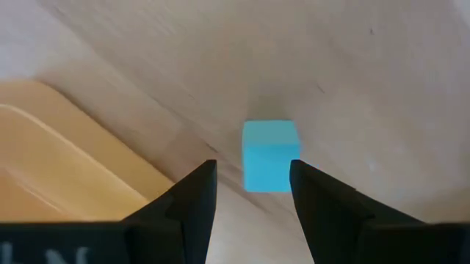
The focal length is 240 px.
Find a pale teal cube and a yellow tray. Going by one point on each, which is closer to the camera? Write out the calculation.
Pale teal cube: pixel (270, 155), depth ≈ 11.6 cm
Yellow tray: pixel (66, 169), depth ≈ 16.8 cm
Depths: 11.6 < 16.8
Closer to the camera: pale teal cube
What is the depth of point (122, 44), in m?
0.128
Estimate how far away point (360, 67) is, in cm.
12.4
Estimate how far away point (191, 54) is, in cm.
12.7
